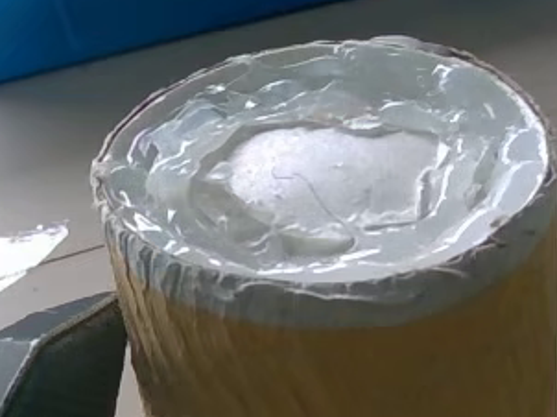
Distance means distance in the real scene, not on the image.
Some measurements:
Input: How far is point [375, 211] located from point [452, 392]?
Output: 22 mm
Input: Point [65, 316] from point [248, 261], distance?
Output: 24 mm
Input: Say the depth of point [176, 412].
Output: 89 mm
Input: Please identify which of point [65, 316] and point [13, 286] is nearest the camera.
Output: point [65, 316]
Input: What's the z-distance of point [124, 279] from the camera?
Output: 89 mm
Input: How far does point [375, 211] lie from the point of view of this shot?
Output: 84 mm
Input: Please compute the straight-line distance between point [13, 286] and point [124, 279].
Output: 142 mm
Input: What distance separates point [248, 261] from the camera?
Output: 79 mm
